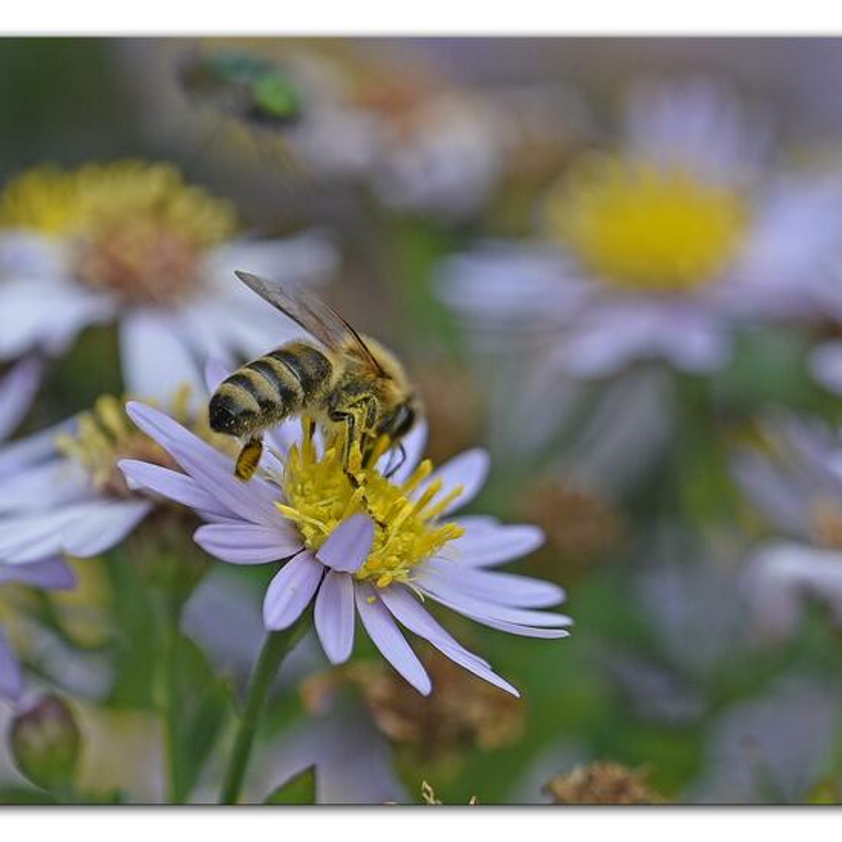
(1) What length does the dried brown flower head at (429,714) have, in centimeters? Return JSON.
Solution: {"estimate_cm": 1.5}
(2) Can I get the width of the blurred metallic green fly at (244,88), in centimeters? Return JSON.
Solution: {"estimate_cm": 0.6}
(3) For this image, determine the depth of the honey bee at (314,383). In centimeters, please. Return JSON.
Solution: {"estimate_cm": 14.3}
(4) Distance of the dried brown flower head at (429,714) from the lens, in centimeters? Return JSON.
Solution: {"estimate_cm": 15.9}
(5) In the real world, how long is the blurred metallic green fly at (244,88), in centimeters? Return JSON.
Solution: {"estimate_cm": 1.1}
